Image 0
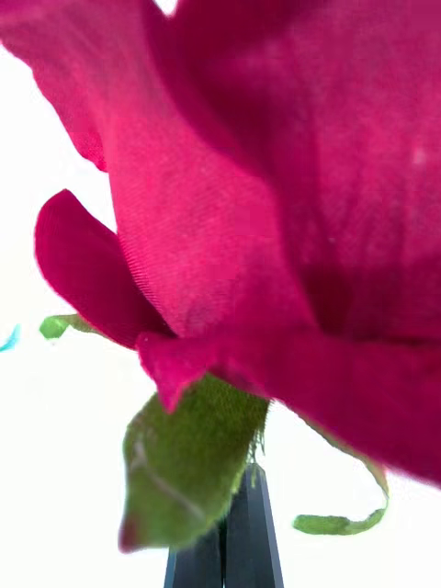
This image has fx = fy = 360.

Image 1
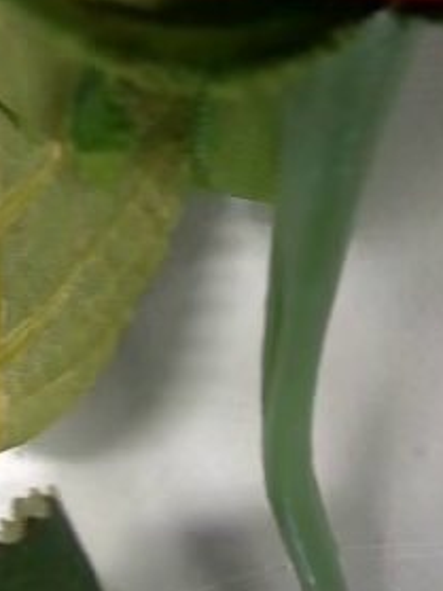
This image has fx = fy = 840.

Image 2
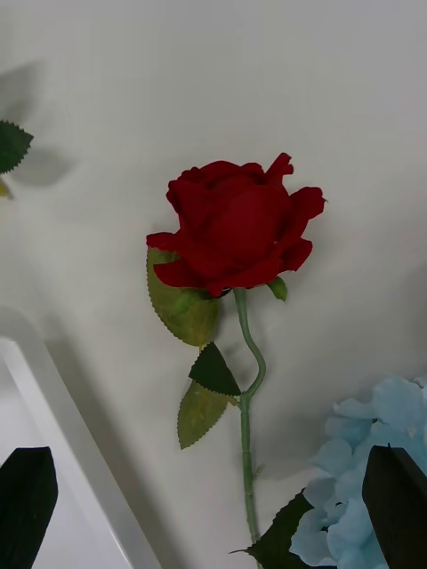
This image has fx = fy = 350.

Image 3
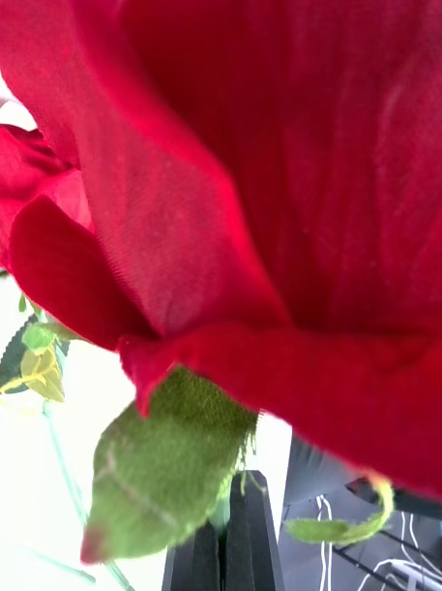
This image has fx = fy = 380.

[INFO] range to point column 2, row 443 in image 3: 21 centimeters
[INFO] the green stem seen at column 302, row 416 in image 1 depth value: 9 centimeters
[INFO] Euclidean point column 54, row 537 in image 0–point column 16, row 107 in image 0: 28 centimeters
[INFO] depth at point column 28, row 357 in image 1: 8 centimeters
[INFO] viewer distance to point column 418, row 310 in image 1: 9 centimeters
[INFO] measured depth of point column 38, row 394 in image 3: 22 centimeters
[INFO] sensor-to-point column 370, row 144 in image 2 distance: 22 centimeters
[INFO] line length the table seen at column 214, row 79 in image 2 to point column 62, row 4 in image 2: 11 centimeters
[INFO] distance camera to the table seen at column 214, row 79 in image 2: 22 centimeters
